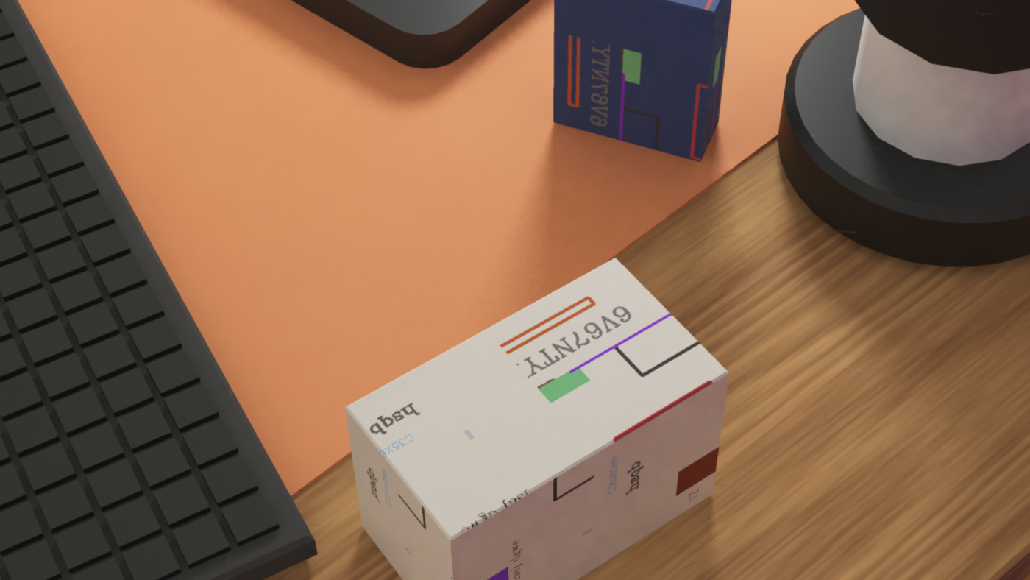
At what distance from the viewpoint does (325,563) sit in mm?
631

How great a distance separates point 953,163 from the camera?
2.315ft

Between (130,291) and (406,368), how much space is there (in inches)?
4.60

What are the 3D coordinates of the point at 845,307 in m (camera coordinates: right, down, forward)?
(0.136, 0.007, 0.705)

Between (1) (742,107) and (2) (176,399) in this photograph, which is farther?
(1) (742,107)

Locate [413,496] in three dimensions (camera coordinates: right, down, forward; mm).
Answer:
(-33, 67, 560)

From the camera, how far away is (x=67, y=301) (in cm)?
68.8

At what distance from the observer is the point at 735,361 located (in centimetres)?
68.8

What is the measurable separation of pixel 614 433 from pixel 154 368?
0.649 feet

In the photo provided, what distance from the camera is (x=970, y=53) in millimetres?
639

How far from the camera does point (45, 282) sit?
2.293 ft

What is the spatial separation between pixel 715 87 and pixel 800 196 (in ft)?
0.194

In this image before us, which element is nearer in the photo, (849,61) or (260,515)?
(260,515)

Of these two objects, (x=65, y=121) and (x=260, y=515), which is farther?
(x=65, y=121)

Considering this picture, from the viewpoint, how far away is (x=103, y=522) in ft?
2.050

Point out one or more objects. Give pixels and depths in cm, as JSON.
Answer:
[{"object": "box", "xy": [541, 439], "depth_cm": 57.1}]

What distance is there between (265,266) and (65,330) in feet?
0.286

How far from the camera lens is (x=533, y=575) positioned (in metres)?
0.600
